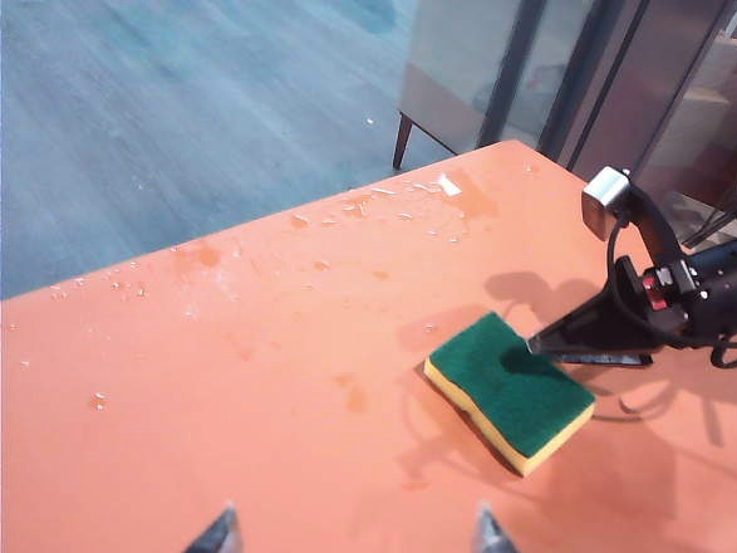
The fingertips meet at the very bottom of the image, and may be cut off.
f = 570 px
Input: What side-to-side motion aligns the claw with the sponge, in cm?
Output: 7.5 cm right.
